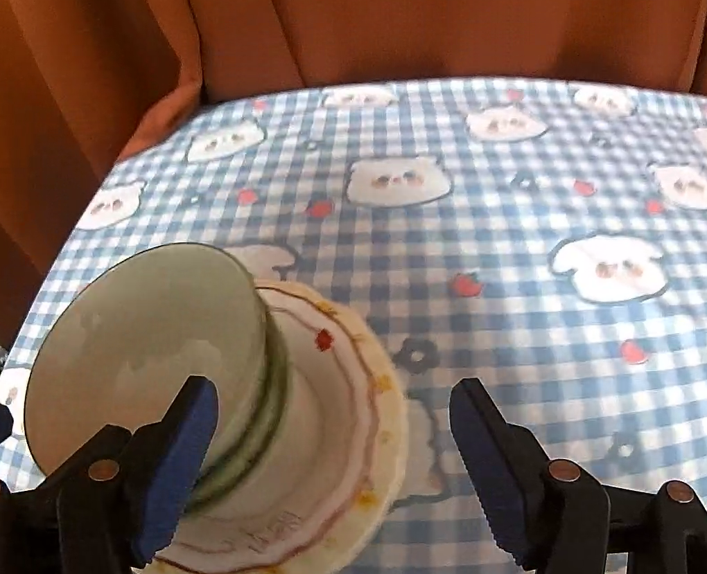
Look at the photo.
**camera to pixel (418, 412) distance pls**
26.2 cm

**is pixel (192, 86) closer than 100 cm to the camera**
yes

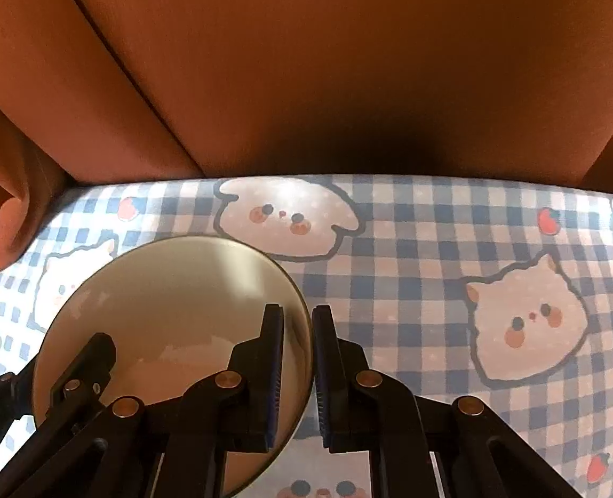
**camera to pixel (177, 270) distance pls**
14.5 cm

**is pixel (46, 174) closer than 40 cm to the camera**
yes

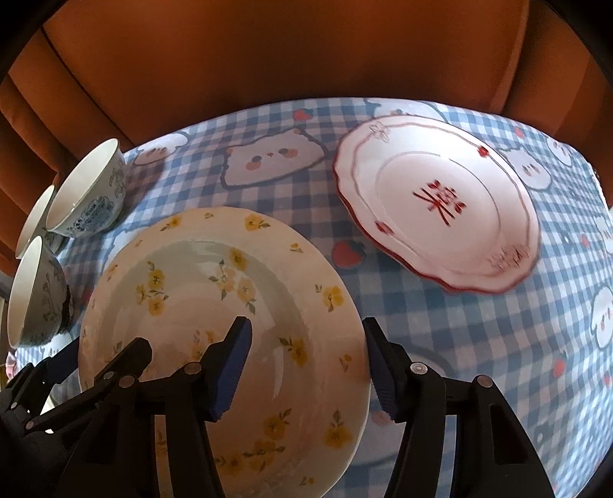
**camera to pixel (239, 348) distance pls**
9.3 cm

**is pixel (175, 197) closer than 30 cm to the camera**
yes

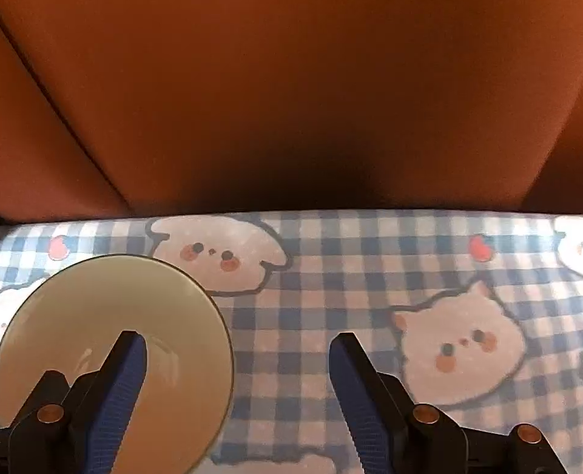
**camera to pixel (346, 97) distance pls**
20.3 cm

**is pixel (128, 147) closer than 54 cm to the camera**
yes

